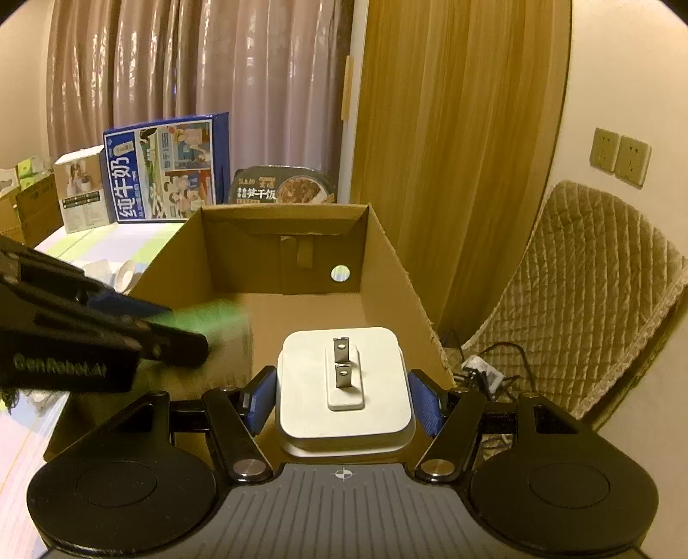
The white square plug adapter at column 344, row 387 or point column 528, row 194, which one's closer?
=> The white square plug adapter at column 344, row 387 is in front.
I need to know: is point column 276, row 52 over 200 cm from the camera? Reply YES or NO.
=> NO
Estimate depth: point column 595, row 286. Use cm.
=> It's 45.1 cm away.
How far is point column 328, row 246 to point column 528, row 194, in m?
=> About 0.606 m, straight-line.
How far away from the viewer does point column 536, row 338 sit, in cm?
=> It's about 60.7 cm away.
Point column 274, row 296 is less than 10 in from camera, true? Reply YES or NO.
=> NO
